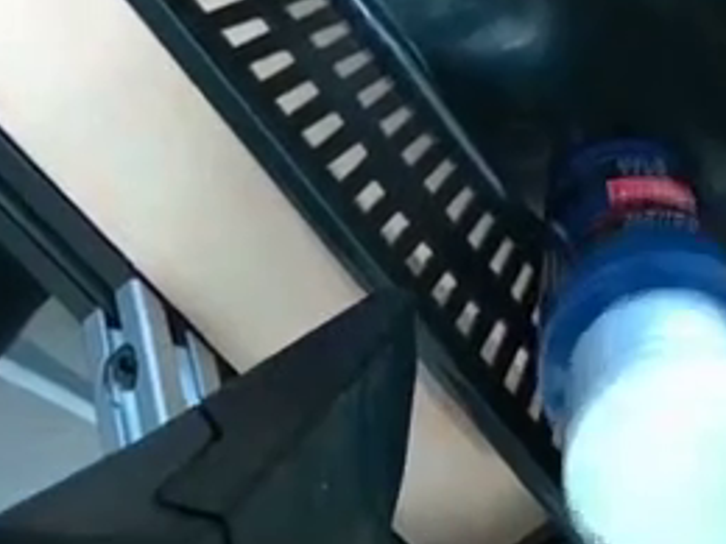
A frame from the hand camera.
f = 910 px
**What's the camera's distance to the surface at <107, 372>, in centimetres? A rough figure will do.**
23 cm

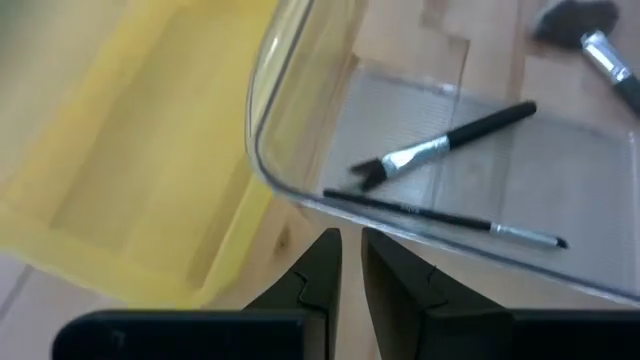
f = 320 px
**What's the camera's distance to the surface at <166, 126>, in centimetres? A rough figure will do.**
23 cm

